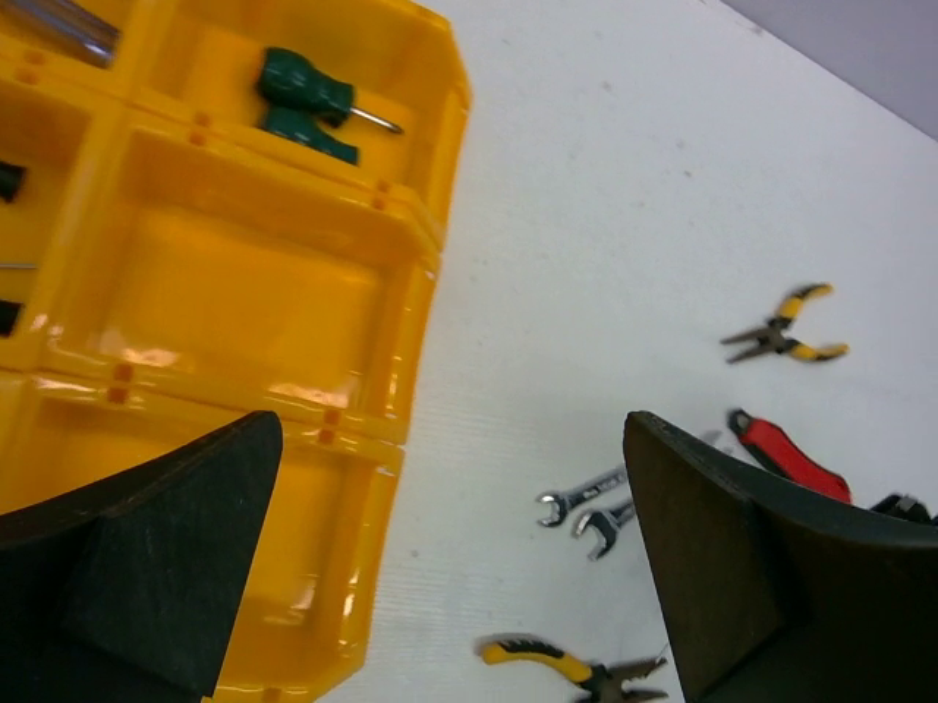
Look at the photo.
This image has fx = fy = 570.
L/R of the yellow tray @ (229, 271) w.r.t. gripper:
left
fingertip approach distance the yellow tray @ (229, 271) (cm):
16.4
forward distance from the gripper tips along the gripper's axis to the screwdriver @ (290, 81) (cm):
24.8
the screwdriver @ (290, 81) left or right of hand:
left
